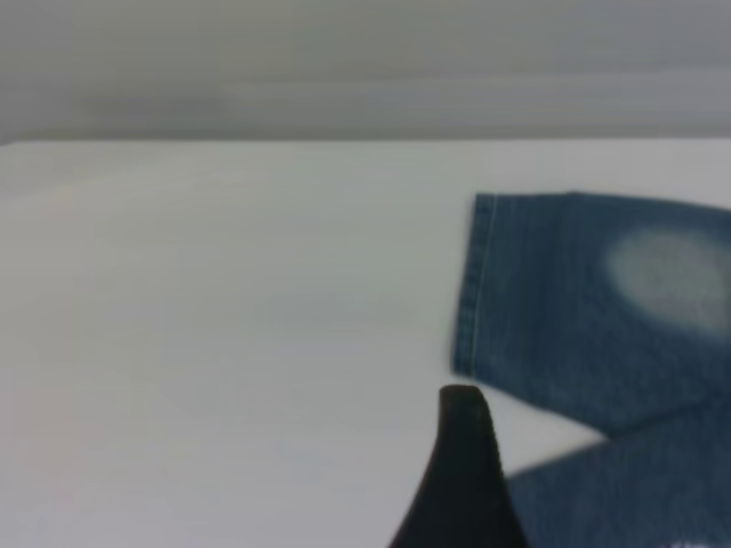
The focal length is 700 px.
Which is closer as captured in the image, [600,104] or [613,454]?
[613,454]

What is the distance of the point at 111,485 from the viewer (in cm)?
51.7

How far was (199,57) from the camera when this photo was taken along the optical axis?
0.675 metres

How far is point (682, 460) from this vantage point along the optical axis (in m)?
0.519

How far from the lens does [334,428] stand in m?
0.542

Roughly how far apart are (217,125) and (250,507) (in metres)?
0.416

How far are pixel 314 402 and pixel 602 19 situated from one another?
0.434 m

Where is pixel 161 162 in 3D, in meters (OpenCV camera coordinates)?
(-0.205, -0.116, 0.681)

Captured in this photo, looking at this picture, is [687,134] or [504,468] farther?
[687,134]

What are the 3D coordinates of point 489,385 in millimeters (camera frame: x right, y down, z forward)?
(93, 83, 562)

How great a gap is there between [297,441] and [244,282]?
0.500 feet

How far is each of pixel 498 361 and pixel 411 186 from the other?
196 millimetres

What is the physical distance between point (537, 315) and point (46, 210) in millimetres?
451

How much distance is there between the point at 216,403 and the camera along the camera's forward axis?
0.551m

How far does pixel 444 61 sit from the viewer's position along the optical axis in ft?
2.245

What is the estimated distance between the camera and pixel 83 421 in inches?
21.33

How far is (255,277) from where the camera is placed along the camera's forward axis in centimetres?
61.4

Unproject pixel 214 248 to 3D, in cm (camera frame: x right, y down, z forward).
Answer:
(-14.3, -3.1, 62.9)

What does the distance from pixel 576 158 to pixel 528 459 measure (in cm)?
31.3

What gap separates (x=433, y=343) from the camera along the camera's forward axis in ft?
1.909
